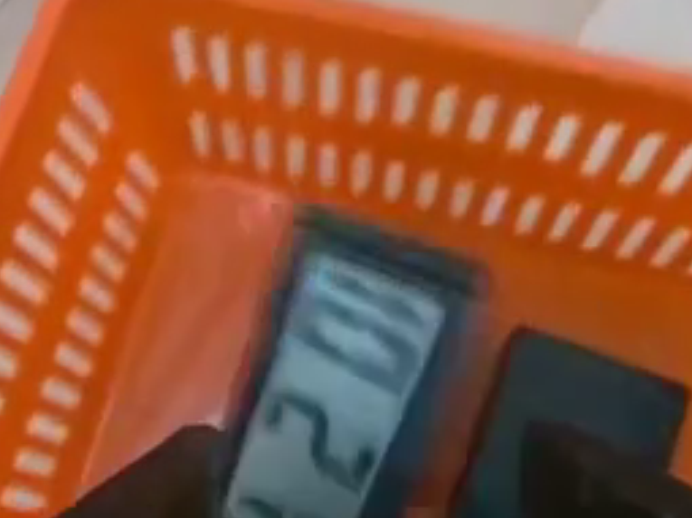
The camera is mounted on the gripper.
I need the actual distance from pixel (348, 191) to pixel (457, 288), not the on-screen one.
Options: 42 mm | 69 mm
42 mm
how much deeper in the frame is pixel (142, 85) than pixel (679, 112)
26 mm
Between pixel (93, 131) and pixel (679, 112), what's the distance?
Options: 102 mm | 468 mm | 218 mm
102 mm
Of pixel (457, 288) and pixel (348, 191), which one is farther from the camera?
Options: pixel (348, 191) | pixel (457, 288)
pixel (348, 191)
Tell me the distance between pixel (286, 462) and pixel (533, 497).
Options: 98 mm | 173 mm | 55 mm
55 mm
How far away from the viewer does pixel (286, 462) sit?
Options: 310 mm | 147 mm
147 mm
